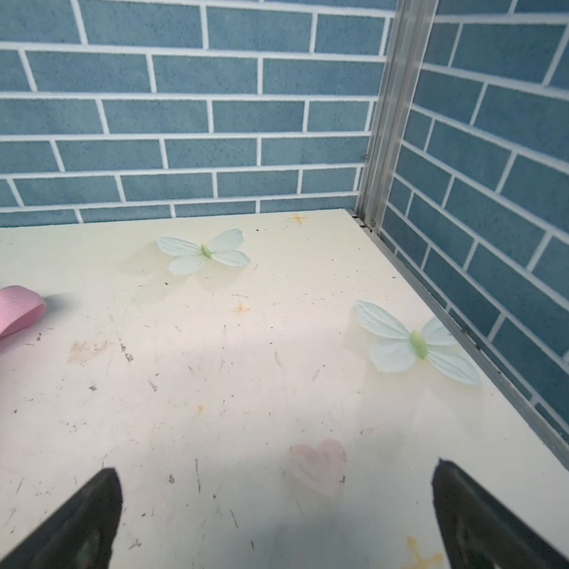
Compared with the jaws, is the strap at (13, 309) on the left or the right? Left!
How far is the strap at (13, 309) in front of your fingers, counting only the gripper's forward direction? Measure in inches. 6.1 in ahead.
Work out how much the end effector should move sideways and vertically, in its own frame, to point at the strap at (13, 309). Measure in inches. Move the gripper 7.7 in left and 1.2 in down.
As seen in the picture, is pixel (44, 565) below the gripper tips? Yes.
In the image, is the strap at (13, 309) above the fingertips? Yes.
